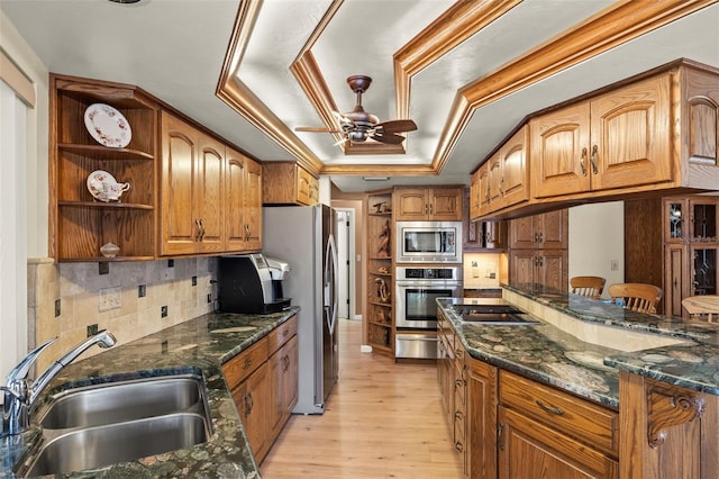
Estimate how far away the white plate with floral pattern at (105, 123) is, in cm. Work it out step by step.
Endpoints: (85, 125), (130, 125)
Real size: about 21.2 cm
Apparent size = 130 - 85 = 45 px
Focal length: about 410 px
Depth = focal length * real size / apparent size = 410 * 21.2 / 45 = 193.2 cm
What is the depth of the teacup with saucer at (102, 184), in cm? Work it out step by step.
Endpoints: (101, 170), (101, 201)
Real size: about 14.4 cm
Apparent size = 201 - 170 = 31 px
Depth = focal length * real size / apparent size = 410 * 14.4 / 31 = 190.5 cm
